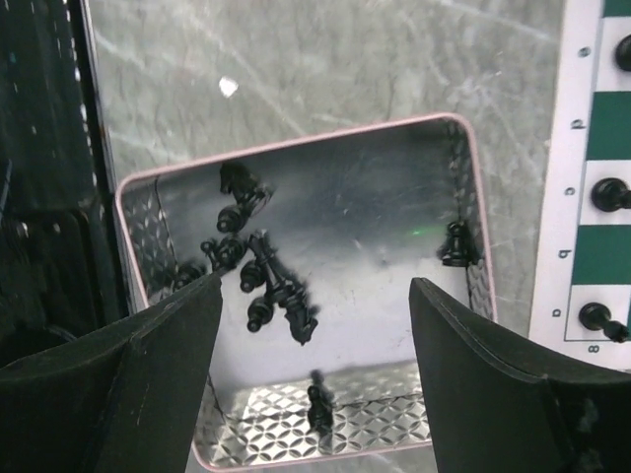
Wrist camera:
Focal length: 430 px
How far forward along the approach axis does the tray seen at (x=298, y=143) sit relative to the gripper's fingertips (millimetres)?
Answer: 97
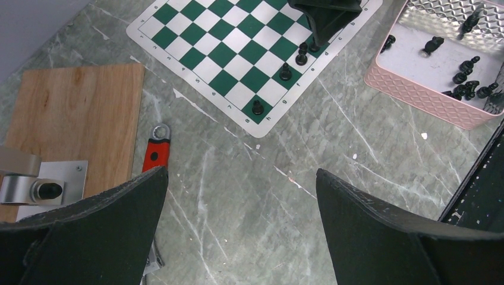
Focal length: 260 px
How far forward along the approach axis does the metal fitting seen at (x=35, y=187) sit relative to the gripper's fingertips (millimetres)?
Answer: 82
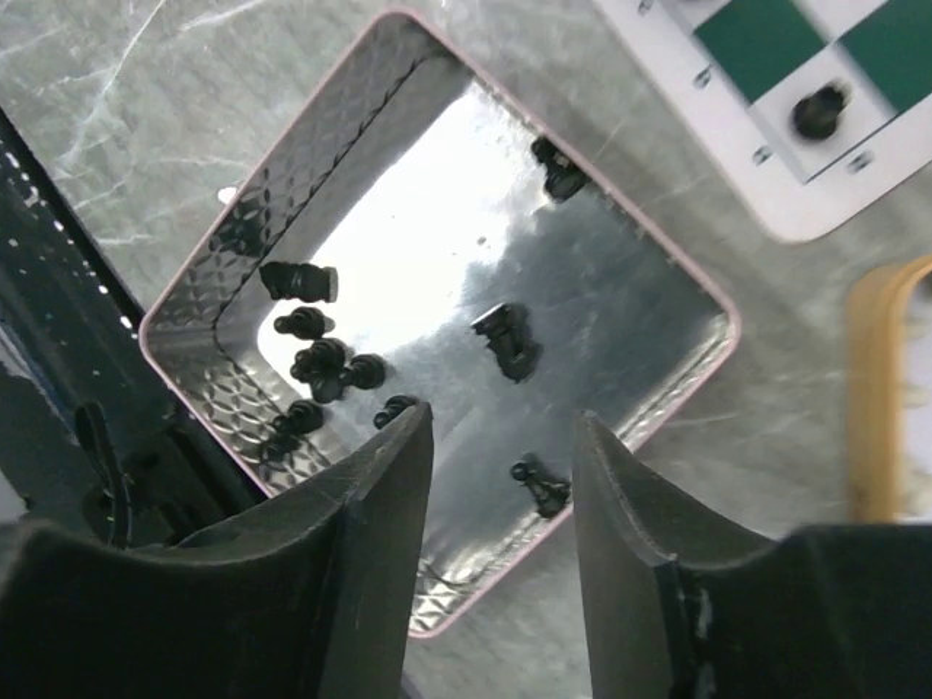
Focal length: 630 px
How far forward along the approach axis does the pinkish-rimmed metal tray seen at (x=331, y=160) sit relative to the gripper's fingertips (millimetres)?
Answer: 154
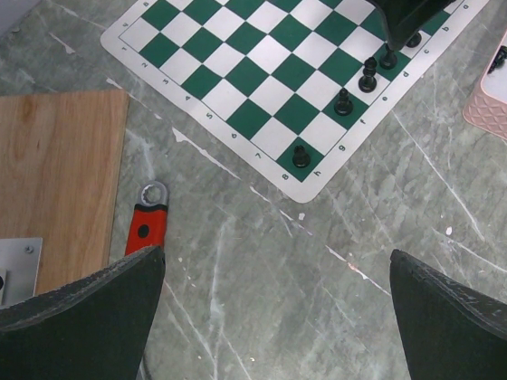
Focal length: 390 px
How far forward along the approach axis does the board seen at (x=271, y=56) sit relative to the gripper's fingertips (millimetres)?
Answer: 337
